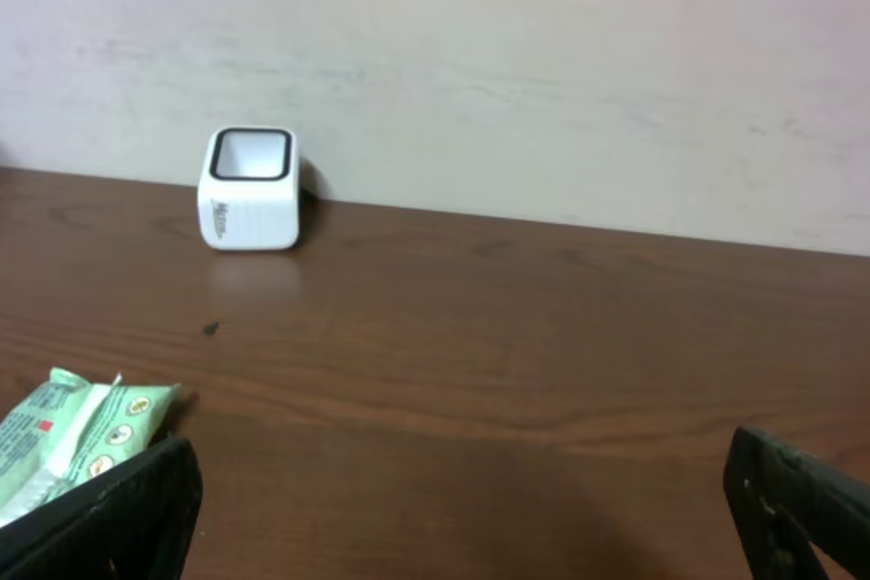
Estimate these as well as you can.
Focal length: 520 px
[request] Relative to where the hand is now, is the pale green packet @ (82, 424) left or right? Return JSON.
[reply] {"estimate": "left"}
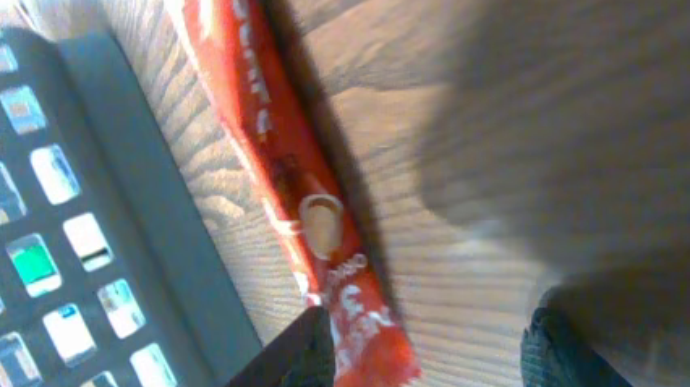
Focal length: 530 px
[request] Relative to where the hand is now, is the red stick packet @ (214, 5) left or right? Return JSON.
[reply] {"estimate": "left"}
